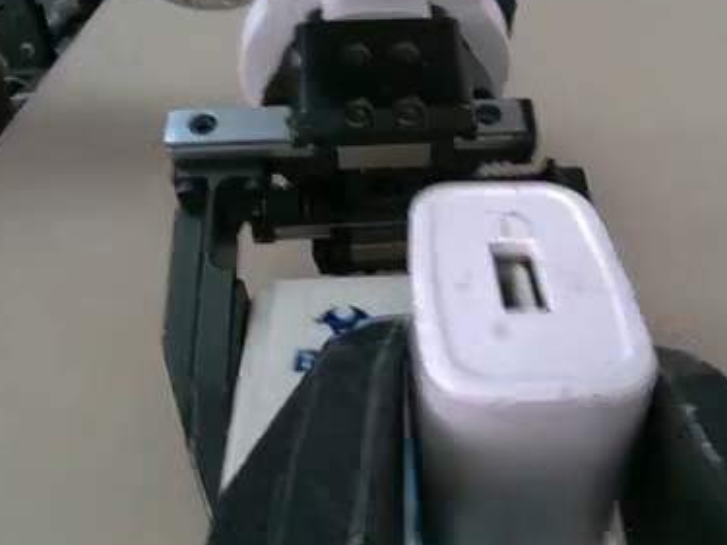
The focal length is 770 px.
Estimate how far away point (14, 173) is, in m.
0.29
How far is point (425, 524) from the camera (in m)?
0.09
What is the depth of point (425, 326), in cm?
8.0
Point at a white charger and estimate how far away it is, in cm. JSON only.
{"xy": [534, 352], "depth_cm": 7.7}
